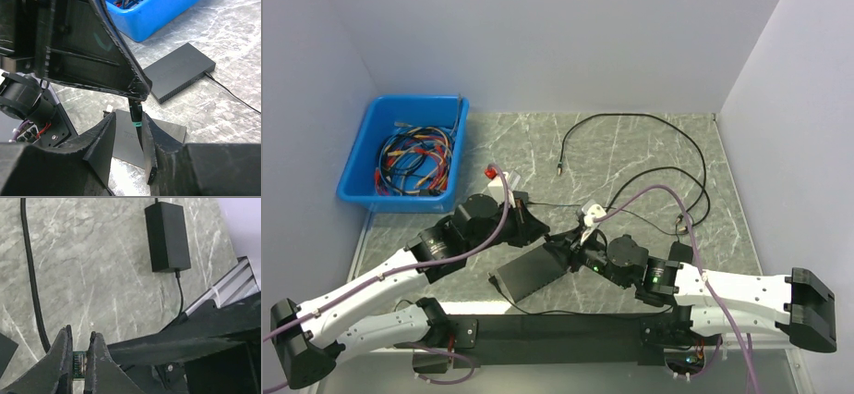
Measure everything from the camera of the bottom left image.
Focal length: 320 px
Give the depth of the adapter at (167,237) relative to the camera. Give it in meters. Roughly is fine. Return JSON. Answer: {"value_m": 0.49}
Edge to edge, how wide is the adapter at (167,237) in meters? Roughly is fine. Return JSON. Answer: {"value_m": 0.06}
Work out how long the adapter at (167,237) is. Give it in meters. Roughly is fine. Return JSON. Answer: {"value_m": 0.11}
